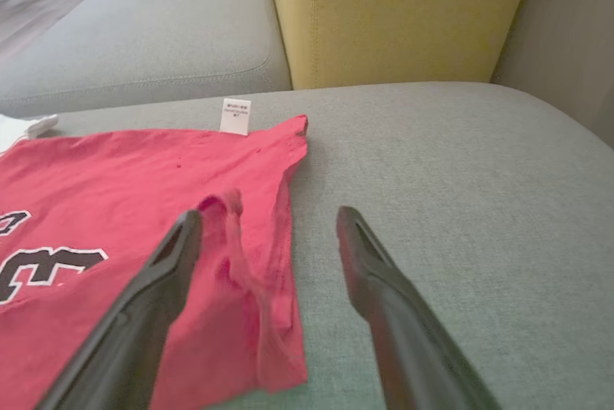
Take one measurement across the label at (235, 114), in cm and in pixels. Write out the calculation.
Actual size ≈ 3.0 cm
Edges: (233, 132), (237, 99)
Apparent size = √((237 - 233)² + (132 - 99)²) = 33 px
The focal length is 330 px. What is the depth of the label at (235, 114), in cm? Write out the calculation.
Distance = focal length · actual size / apparent size = 330 · 3.0 / 33 = 30.0 cm
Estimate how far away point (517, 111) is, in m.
0.344
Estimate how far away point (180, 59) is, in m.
0.556
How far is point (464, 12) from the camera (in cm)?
43.4
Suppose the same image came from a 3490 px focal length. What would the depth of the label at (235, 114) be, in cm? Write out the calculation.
Distance = focal length · actual size / apparent size = 3490 · 3.0 / 33 = 317.3 cm
